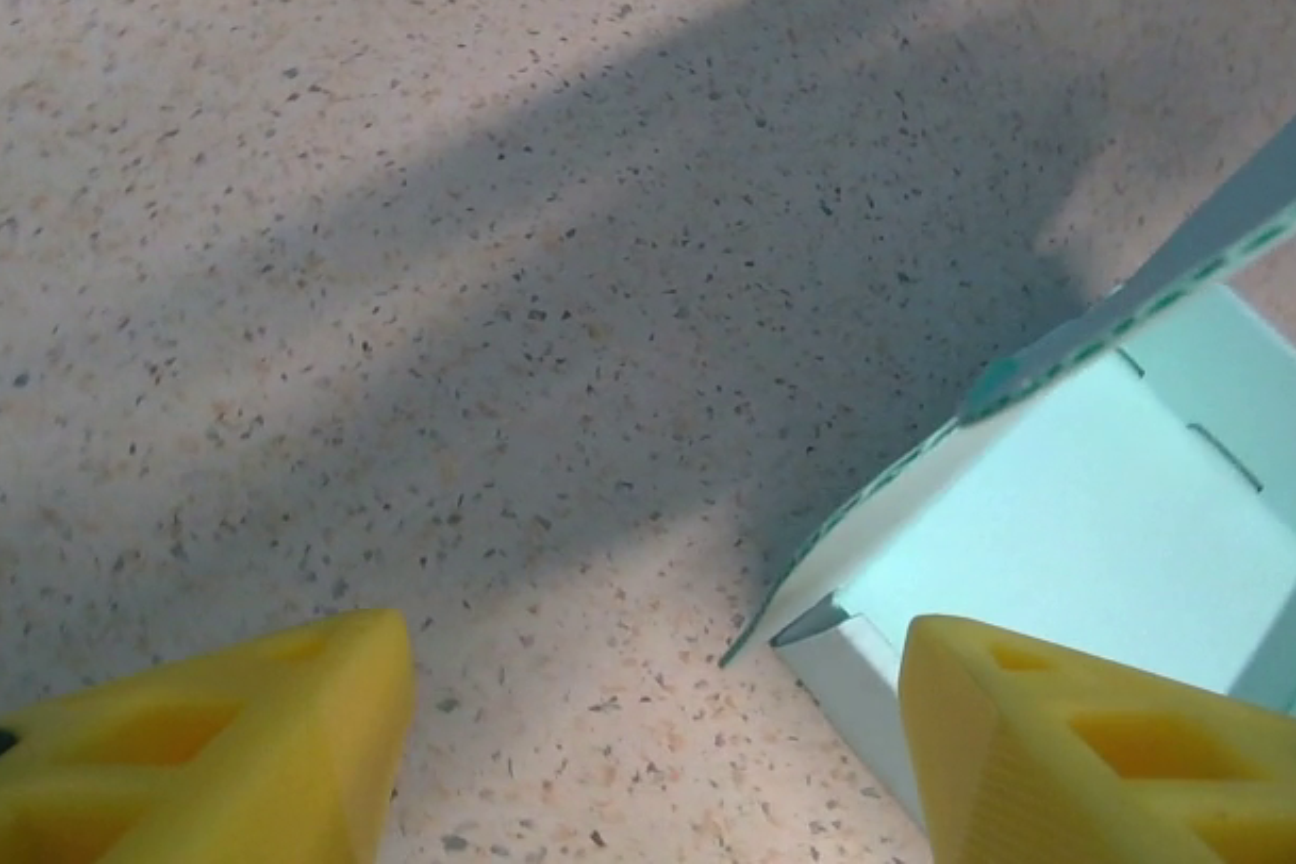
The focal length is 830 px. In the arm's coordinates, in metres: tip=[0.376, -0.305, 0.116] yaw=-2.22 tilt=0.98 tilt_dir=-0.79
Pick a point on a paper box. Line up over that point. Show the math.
Paper box: at (1116, 501)
Going straight down, the gripper lands at: (563, 721)
Gap right in the image ≈ 0.152 m
Gap up in the image ≈ 0.059 m
Image right, in the arm's axes = (cos(yaw), sin(yaw)) = (cos(-2.22), sin(-2.22)) = (-0.605, -0.797)
Image up, in the arm's axes = (-sin(yaw), cos(yaw)) = (0.797, -0.605)
Move = gap right · image right + gap up · image up = 0.152 · (-0.605, -0.797) + 0.059 · (0.797, -0.605) = (-0.045, -0.157) m
Goal = tip + move = (0.376, -0.305) + (-0.045, -0.157) = (0.331, -0.462) m
Length of the move = √((-0.045)² + (-0.157)²) = 0.163 m
Lined up before moving (within 0.02 m)? 0.163 ≥ 0.02, so no
